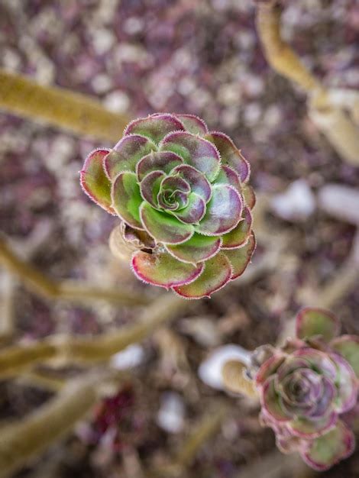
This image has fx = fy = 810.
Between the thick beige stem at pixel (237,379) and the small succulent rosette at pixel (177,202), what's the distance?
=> 5.9 inches
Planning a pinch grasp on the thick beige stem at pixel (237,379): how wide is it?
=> 0.6 inches
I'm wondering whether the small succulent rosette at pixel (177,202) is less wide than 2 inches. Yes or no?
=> no
